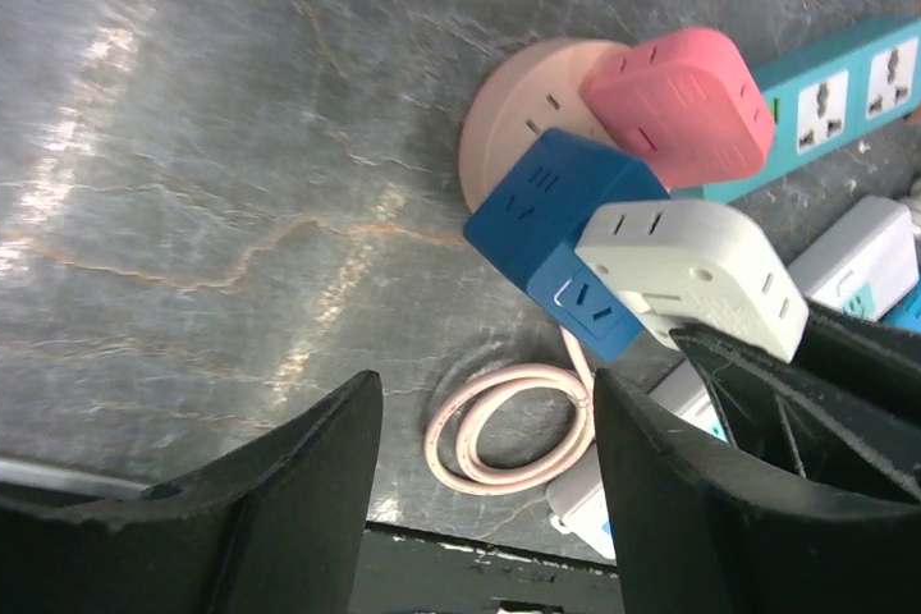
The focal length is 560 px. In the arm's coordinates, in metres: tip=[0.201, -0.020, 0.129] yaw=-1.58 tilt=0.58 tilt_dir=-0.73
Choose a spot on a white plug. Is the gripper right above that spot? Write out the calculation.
White plug: at (715, 282)
Where the gripper would land: (379, 241)
Gap right in the image ≈ 0.061 m
Gap up in the image ≈ 0.024 m (as if seen from straight overhead; perspective puts the point's pixel below the landing spot)
Image right, in the arm's axes = (cos(yaw), sin(yaw)) = (cos(-1.58), sin(-1.58)) = (-0.009, -1.000)
Image up, in the arm's axes = (-sin(yaw), cos(yaw)) = (1.000, -0.009)
Move = gap right · image right + gap up · image up = 0.061 · (-0.009, -1.000) + 0.024 · (1.000, -0.009) = (0.023, -0.061) m
Goal = tip + move = (0.201, -0.020) + (0.023, -0.061) = (0.224, -0.081) m
Length of the move = √(0.023² + (-0.061)²) = 0.065 m
Lined up (within 0.02 m)? 0.065 ≥ 0.02, so no
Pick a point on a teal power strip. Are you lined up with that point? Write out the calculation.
Teal power strip: at (847, 83)
Where the gripper would land: (379, 241)
Gap right in the image ≈ 0.241 m
Gap up in the image ≈ 0.060 m
Image right, in the arm's axes = (cos(yaw), sin(yaw)) = (cos(-1.58), sin(-1.58)) = (-0.009, -1.000)
Image up, in the arm's axes = (-sin(yaw), cos(yaw)) = (1.000, -0.009)
Move = gap right · image right + gap up · image up = 0.241 · (-0.009, -1.000) + 0.060 · (1.000, -0.009) = (0.058, -0.242) m
Goal = tip + move = (0.201, -0.020) + (0.058, -0.242) = (0.259, -0.262) m
Length of the move = √(0.058² + (-0.242)²) = 0.249 m
Lined up (within 0.02 m)? 0.249 ≥ 0.02, so no
